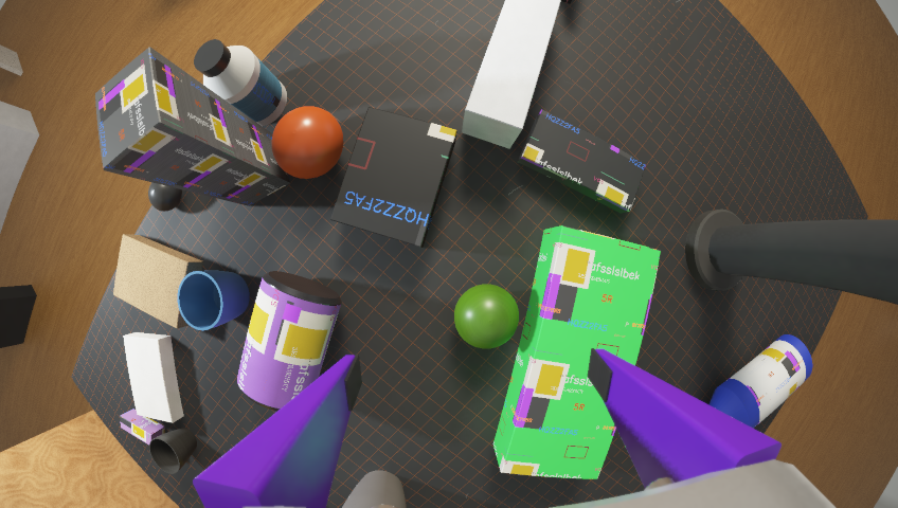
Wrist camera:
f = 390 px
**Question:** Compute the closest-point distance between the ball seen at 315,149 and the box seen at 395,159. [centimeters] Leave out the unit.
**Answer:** 1.3

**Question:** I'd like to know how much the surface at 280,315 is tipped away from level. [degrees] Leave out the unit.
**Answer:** 0

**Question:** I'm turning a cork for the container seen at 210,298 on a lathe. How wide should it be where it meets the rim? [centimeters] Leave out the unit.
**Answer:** 5.0

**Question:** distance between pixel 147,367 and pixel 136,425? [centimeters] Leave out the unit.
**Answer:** 8.8

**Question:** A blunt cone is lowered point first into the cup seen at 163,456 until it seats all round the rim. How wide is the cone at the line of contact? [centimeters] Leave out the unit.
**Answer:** 4.4

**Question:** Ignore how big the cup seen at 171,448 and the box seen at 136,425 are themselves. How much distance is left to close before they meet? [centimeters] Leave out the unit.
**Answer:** 1.6

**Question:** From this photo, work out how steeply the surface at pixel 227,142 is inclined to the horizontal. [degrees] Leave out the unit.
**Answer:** 90

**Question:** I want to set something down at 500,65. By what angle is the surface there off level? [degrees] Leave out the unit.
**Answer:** 0

